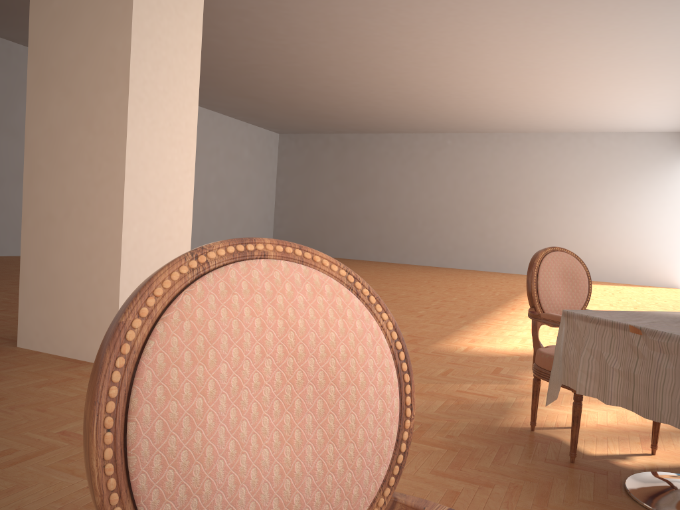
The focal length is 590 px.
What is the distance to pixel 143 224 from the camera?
3749 mm

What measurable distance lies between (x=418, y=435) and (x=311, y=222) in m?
16.9

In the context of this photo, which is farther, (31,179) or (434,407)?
(31,179)

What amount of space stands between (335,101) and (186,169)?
10.7m

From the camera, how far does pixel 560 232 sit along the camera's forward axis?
1630 cm

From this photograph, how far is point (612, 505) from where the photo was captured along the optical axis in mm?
2167

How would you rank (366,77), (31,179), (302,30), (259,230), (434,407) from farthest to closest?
(259,230) > (366,77) > (302,30) > (31,179) > (434,407)

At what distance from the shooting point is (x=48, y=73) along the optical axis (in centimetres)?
382

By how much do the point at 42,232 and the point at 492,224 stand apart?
1466cm

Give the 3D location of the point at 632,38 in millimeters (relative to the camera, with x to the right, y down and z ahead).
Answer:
(4272, -3261, 8600)

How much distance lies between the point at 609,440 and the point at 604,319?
1003 mm

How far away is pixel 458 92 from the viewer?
12.5m

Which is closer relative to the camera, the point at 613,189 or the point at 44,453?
the point at 44,453

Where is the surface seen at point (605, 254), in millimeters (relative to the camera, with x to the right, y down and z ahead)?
(7137, -202, 15840)

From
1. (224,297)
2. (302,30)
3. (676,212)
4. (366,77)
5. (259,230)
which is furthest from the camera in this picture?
(259,230)

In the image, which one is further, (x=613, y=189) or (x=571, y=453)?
(x=613, y=189)

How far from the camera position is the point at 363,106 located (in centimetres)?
1457

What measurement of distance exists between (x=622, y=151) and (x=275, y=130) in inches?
406

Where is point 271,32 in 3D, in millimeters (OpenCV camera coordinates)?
(-1097, -3670, 9397)

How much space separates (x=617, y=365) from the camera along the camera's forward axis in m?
2.14

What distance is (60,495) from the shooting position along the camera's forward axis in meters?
1.96

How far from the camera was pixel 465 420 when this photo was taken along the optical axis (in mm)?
3066

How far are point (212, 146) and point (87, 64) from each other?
1330cm
